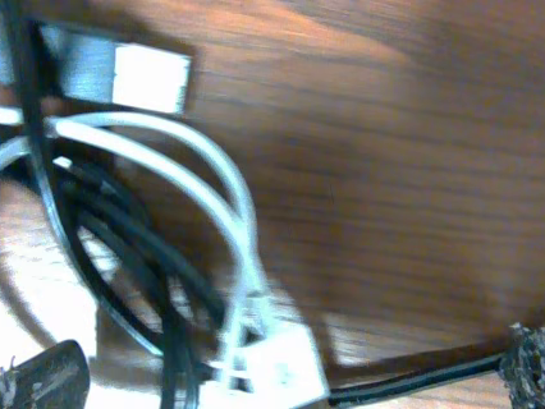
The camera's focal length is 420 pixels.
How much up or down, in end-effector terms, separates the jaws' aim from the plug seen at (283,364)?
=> up: 0.2cm
